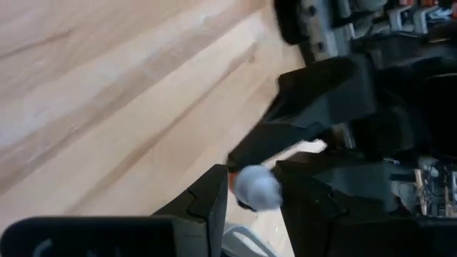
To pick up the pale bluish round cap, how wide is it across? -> 19 mm.
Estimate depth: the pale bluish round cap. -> 91 mm.
